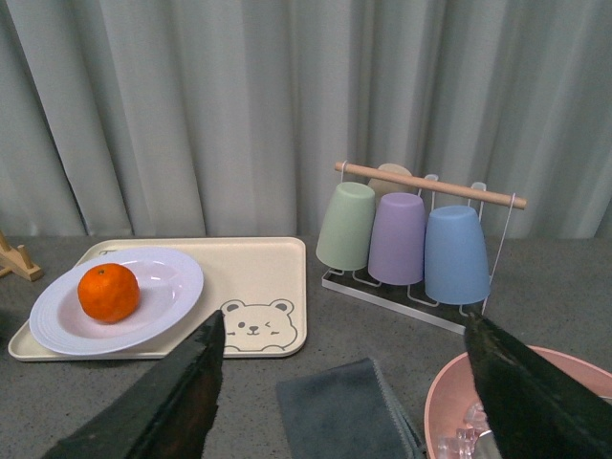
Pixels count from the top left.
L/R offset from the jaws to the grey cloth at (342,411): right 2.9 centimetres
end effector approach distance the grey cloth: 17.4 centimetres
the grey cloth above/below tool axis (wrist cam): down 29.0 centimetres
